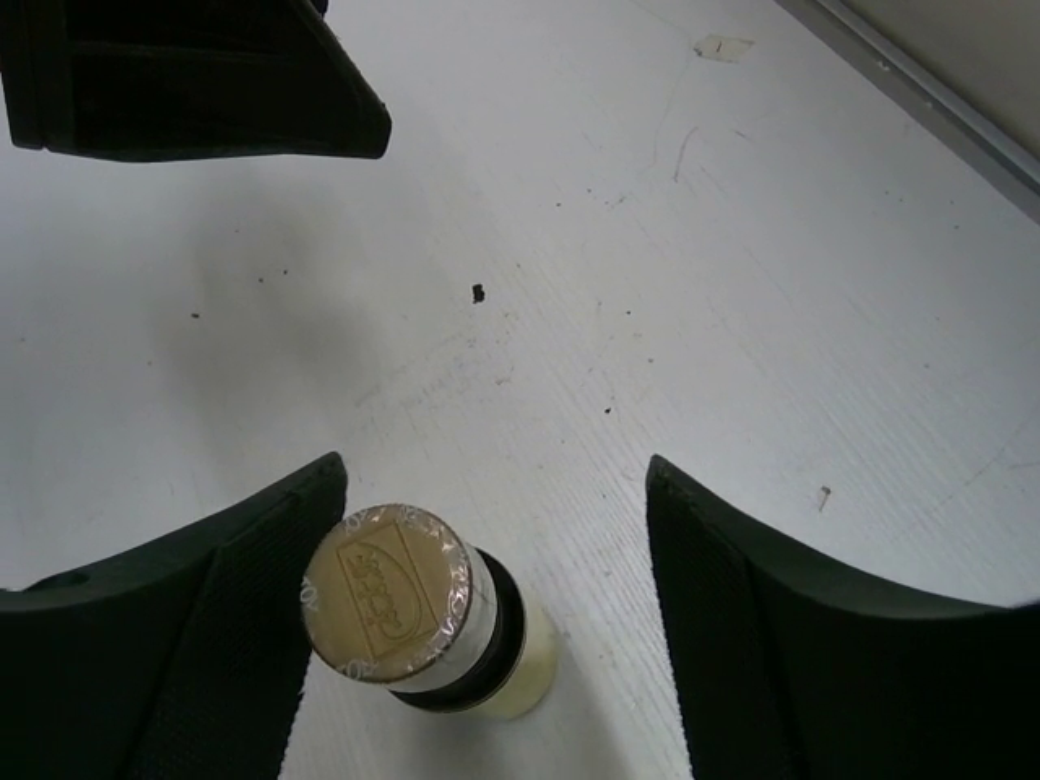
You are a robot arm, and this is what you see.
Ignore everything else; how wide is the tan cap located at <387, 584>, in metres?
0.027 m

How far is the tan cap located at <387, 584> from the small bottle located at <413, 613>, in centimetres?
0.6 cm

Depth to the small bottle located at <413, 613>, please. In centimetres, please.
9.8 cm

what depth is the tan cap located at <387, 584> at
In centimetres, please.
10.0 cm

